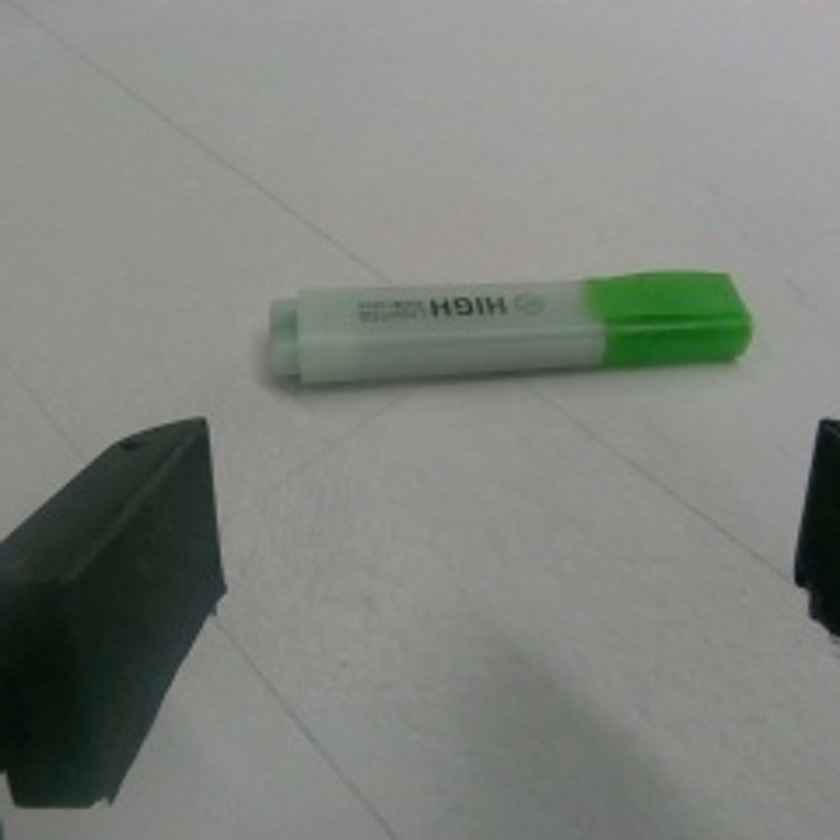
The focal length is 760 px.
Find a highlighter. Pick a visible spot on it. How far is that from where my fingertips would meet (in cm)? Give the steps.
Where the fingertips would meet: at (499, 463), depth ≈ 11.2 cm
Highlighter: at (512, 327), depth ≈ 18.8 cm
Forward = object depth - fingertip depth = 18.8 - 11.2 = 7.6 cm
Right of the fingertips ≈ 0.9 cm
Down from the fingertips ≈ -2.9 cm
Straight-line distance = √(forward² + right² + down²) = √(7.6² + 0.9² + (-2.9)²) = 8.2 cm
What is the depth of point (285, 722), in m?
0.140
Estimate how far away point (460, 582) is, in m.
0.159
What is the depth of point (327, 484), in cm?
17.4
